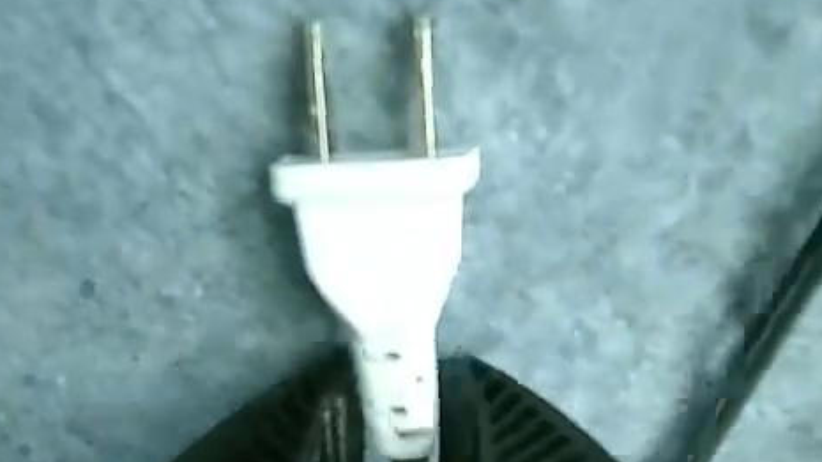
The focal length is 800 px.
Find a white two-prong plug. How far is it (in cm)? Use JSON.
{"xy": [379, 218], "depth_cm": 9.5}
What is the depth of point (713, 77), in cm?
9.4
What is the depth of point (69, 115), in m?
0.101
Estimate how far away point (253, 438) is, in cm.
10.2
